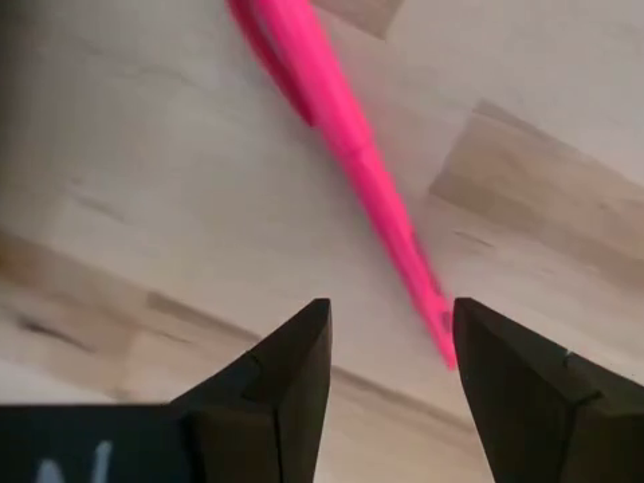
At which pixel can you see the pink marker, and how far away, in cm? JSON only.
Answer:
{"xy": [353, 153], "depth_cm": 11.4}

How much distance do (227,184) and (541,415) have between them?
3.70 inches

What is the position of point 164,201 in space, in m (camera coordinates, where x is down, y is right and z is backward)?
(-0.011, -0.044, -0.126)

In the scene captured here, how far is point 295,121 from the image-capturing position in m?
0.12

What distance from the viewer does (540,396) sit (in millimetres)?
64

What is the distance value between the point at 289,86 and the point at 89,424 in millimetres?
92

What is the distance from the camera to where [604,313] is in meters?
0.13

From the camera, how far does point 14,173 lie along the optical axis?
124 mm

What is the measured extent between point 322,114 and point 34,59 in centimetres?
7.2

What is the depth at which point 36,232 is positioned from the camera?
13.1cm

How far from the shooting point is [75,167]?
123 millimetres

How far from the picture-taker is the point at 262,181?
122 mm

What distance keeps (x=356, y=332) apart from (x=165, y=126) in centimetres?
8.2

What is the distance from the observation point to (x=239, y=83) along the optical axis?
0.11 meters

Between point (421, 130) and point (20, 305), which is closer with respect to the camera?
point (421, 130)

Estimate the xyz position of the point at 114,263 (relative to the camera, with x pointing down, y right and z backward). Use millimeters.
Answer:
(7, -61, -134)

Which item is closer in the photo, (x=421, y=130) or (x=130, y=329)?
(x=421, y=130)

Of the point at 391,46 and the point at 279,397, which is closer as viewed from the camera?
the point at 279,397
